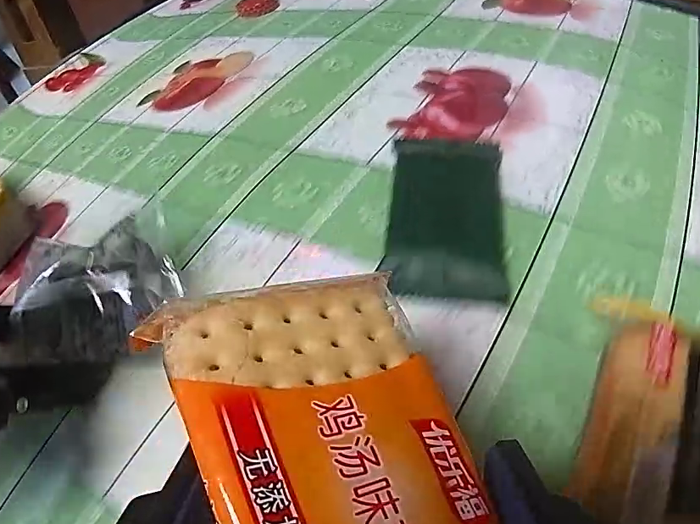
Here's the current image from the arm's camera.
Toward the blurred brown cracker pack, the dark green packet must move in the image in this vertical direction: down.
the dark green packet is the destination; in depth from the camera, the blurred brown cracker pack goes farther
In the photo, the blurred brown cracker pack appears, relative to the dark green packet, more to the right.
